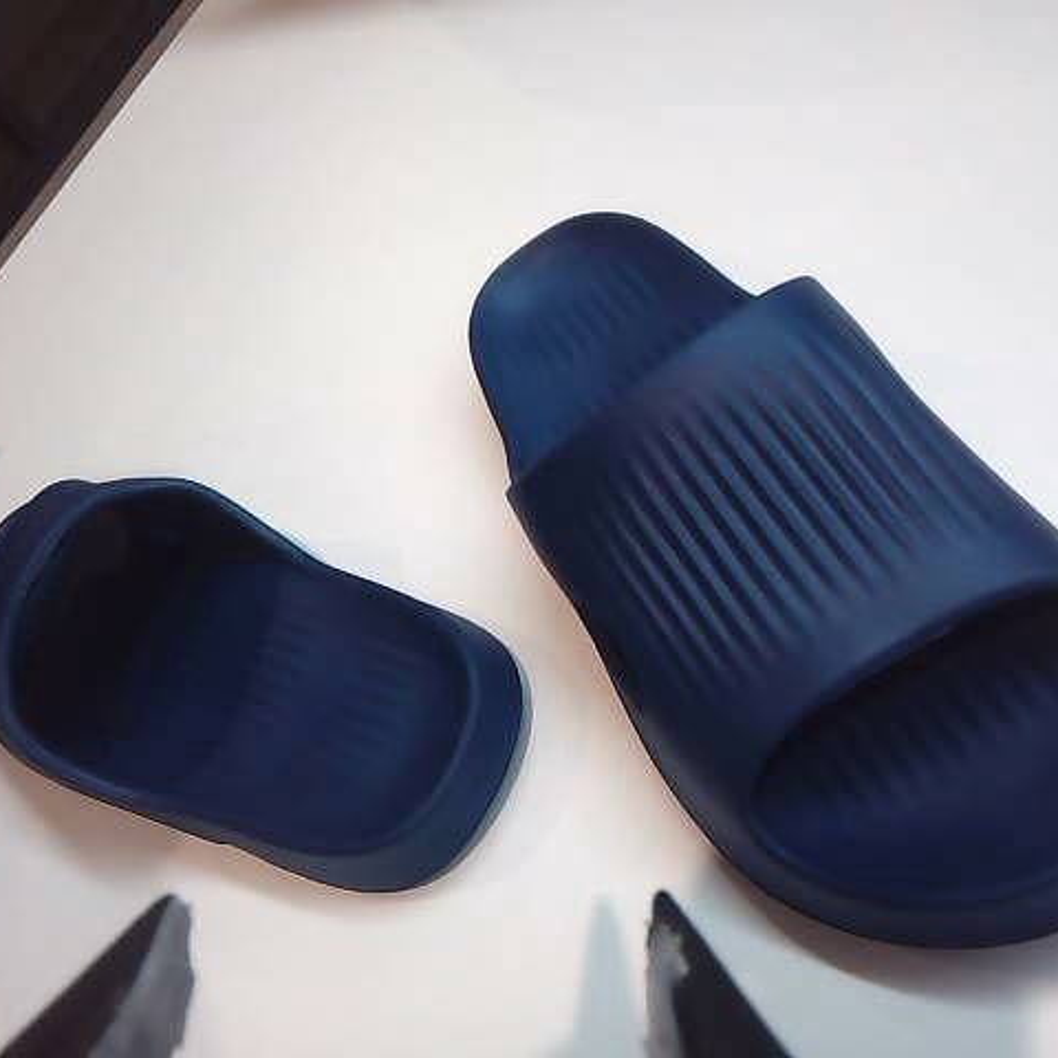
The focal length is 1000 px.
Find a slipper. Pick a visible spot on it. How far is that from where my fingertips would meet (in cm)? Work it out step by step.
Where the fingertips would meet: pixel (421, 915), depth ~ 9.6 cm
Slipper: pixel (907, 706), depth ~ 23.6 cm
Ahead = object depth - fingertip depth = 23.6 - 9.6 = 14.0 cm
Right of the fingertips ~ 10.1 cm
Down from the fingertips ~ 0.5 cm
Total distance = sqrt(ahead**2 + right**2 + down**2) = sqrt(14.0**2 + 10.1**2 + 0.5**2) = 17.3 cm
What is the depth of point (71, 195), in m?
0.665
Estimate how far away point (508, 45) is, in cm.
52.2
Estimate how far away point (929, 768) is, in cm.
22.6
